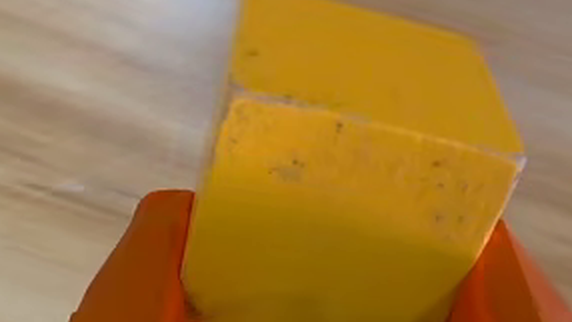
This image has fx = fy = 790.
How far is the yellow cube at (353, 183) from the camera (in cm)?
11.0
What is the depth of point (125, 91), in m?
0.185
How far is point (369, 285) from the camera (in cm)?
11.8
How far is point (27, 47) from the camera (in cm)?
18.2
